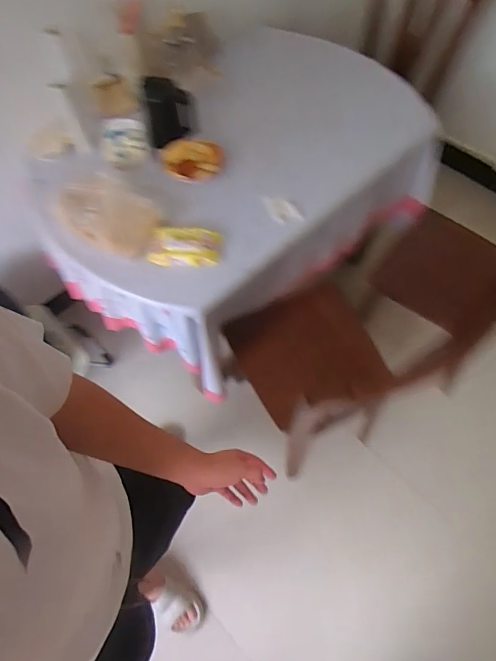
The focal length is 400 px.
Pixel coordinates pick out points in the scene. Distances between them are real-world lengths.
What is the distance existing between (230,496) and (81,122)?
103.2 cm

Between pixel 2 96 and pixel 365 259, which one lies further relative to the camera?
pixel 365 259

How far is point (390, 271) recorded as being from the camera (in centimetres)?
188.3

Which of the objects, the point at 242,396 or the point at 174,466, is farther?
the point at 242,396

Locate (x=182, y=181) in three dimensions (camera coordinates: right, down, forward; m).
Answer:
(-0.186, -0.419, 1.125)

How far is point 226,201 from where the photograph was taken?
1.095m

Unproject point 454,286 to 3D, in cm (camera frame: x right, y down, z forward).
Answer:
(91.1, -19.5, 178.7)

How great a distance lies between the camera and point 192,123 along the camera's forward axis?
115.9 centimetres

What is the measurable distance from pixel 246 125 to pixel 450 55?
94.8 centimetres

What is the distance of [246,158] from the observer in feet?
4.707

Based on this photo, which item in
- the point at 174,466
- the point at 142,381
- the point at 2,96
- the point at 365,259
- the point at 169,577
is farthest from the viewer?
the point at 365,259

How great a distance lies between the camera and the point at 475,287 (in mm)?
1738

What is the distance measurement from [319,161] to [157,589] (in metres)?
1.584

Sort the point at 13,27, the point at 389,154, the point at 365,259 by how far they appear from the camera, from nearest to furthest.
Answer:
the point at 13,27, the point at 389,154, the point at 365,259

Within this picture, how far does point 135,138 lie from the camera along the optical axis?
1.112 m

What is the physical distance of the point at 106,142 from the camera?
3.680 feet

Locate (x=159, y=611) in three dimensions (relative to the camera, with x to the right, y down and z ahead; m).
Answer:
(-0.276, 0.871, 1.232)

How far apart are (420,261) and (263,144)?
0.844 m

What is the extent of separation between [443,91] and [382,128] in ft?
1.782

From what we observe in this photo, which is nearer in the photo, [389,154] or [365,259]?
[389,154]

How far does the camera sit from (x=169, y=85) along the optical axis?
1069 mm

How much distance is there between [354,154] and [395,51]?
99.5 centimetres

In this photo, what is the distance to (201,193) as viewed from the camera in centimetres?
112.4
